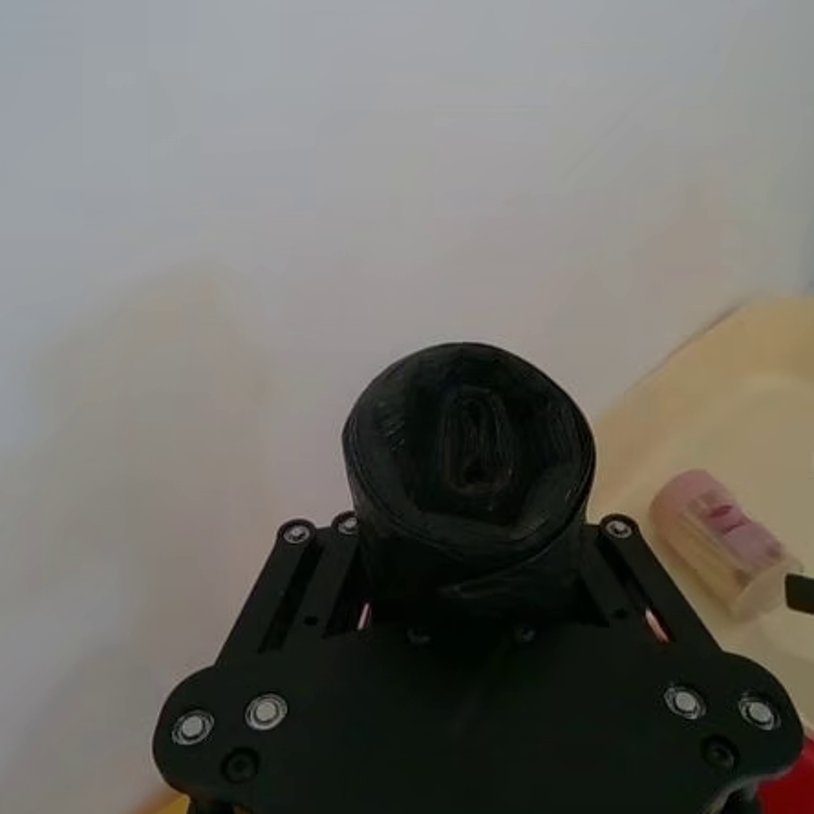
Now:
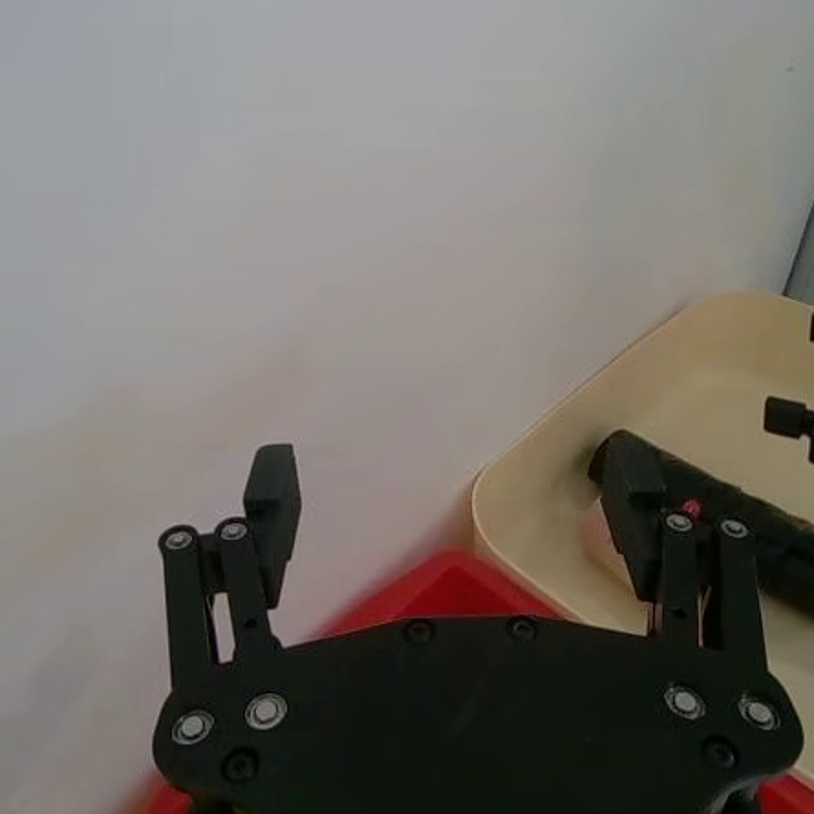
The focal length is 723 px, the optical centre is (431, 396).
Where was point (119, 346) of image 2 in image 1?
[213, 345]
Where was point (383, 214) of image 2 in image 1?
[444, 225]
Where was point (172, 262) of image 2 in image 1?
[259, 270]
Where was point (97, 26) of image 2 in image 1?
[202, 64]
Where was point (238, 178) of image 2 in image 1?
[317, 193]
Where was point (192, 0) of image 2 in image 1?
[281, 38]
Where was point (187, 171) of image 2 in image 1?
[273, 188]
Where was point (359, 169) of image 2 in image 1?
[423, 183]
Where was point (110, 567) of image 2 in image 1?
[201, 548]
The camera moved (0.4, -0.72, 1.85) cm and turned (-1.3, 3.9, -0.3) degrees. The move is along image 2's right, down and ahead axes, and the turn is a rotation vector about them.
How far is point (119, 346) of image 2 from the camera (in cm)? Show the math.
In image 1: (213, 345)
Lens distortion: small
With the camera's turn undone = (213, 345) rotated by (1.3, -3.9, 0.3) degrees = (158, 326)
Parallax in x = 158 - 119 = 39 px
Pixels from centre = 158 - 431 = -273 px
Depth = (focal length · move right - pixels from centre · move ahead) / parallax = (723 · 0.4 - (-273) · 1.85) / 39 = (289.2 - (-505.05)) / 39 = 794.25 / 39 = 20.4 cm
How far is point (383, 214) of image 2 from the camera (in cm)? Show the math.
In image 1: (444, 225)
Lens distortion: small
With the camera's turn undone = (444, 225) rotated by (1.3, -3.9, 0.3) degrees = (396, 207)
Parallax in x = 396 - 383 = 13 px
Pixels from centre = 396 - 431 = -35 px
Depth = (focal length · move right - pixels from centre · move ahead) / parallax = (723 · 0.4 - (-35) · 1.85) / 13 = (289.2 - (-64.75)) / 13 = 353.95 / 13 = 27.2 cm
